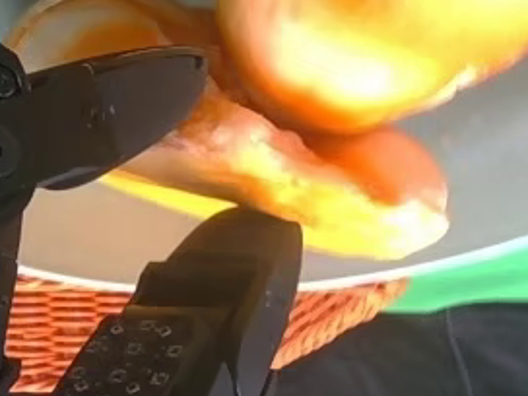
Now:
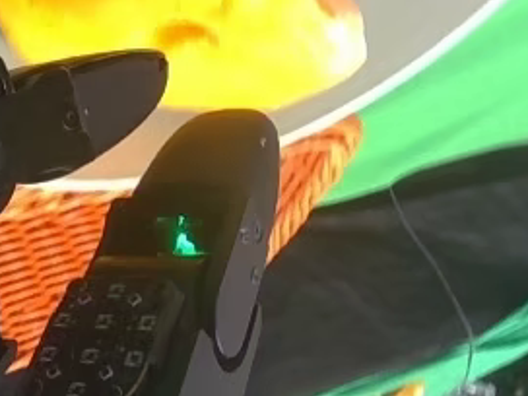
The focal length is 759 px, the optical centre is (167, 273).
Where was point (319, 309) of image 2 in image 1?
[336, 388]
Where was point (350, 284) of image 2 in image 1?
[375, 372]
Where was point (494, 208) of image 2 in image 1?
out of view
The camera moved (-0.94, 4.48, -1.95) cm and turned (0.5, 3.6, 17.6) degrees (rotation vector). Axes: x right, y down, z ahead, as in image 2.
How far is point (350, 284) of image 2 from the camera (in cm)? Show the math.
In image 1: (375, 372)
Lens distortion: small
With the camera's turn undone = (375, 372) rotated by (-0.5, -3.6, -17.6) degrees = (346, 318)
Shift in y = 318 − 284 = 34 px
Pixels from centre = 318 − 273 = 45 px
Depth = (focal length × move down − pixels from centre × move ahead) / shift = (759 × 4.48 − 45 × (-1.95)) / 34 = (3400.32 − (-87.75)) / 34 = 3488.07 / 34 = 102.6 cm
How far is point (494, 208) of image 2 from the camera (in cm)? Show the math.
In image 1: out of view, so can't triangulate
Estimated depth ≈ 108.1 cm
